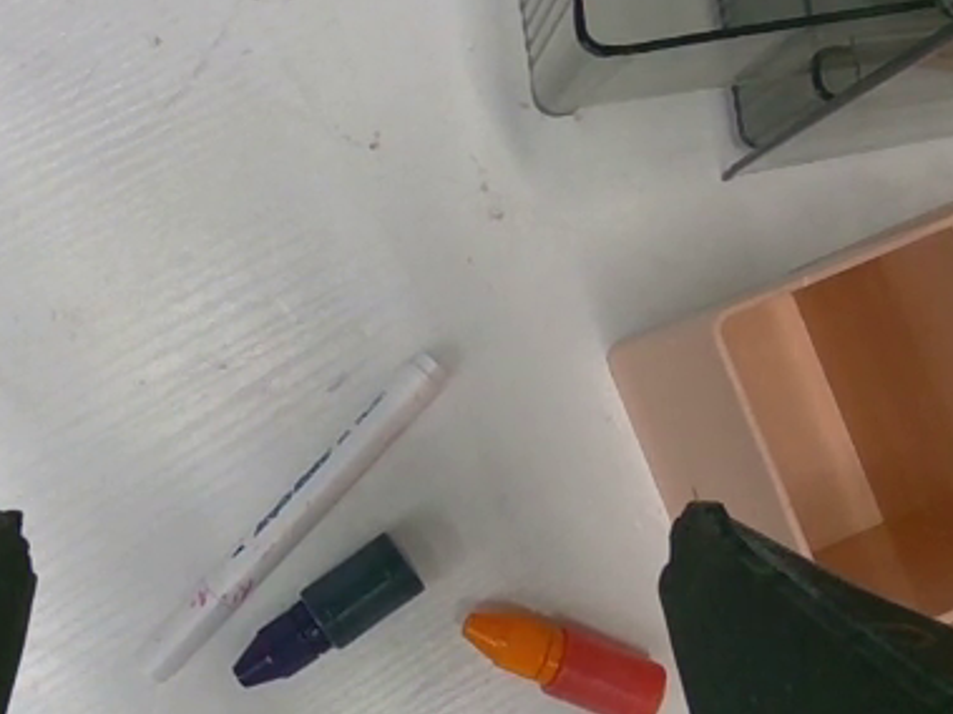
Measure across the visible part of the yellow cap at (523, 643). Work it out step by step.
Physical size ≈ 2.8 cm
Endpoints: (465, 619), (558, 658)
Size in pixels = √((558 - 465)² + (658 - 619)²) = 101 px
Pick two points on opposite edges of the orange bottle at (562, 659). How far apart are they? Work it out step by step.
Physical size ≈ 5.9 cm
Endpoints: (466, 619), (661, 700)
Size in pixels = √((661 - 466)² + (700 - 619)²) = 211 px
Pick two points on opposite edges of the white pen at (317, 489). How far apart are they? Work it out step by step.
Physical size ≈ 12.2 cm
Endpoints: (149, 668), (437, 363)
Size in pixels = √((437 - 149)² + (668 - 363)²) = 419 px
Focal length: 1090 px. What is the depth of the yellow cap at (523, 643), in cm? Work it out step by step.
Depth = focal length × physical size / size in pixels = 1090 × 2.8 / 101 = 30.2 cm
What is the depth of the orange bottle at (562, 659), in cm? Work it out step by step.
Depth = focal length × physical size / size in pixels = 1090 × 5.9 / 211 = 30.5 cm
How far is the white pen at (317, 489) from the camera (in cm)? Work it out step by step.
Depth = focal length × physical size / size in pixels = 1090 × 12.2 / 419 = 31.7 cm
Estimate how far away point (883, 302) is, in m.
0.287
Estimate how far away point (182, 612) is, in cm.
31.4
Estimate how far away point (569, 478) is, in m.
0.328
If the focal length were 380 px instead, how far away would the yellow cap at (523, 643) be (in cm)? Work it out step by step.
Depth = focal length × physical size / size in pixels = 380 × 2.8 / 101 = 10.5 cm
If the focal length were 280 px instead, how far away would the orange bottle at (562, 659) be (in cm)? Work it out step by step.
Depth = focal length × physical size / size in pixels = 280 × 5.9 / 211 = 7.8 cm
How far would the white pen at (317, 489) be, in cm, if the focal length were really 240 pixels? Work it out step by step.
Depth = focal length × physical size / size in pixels = 240 × 12.2 / 419 = 7.0 cm
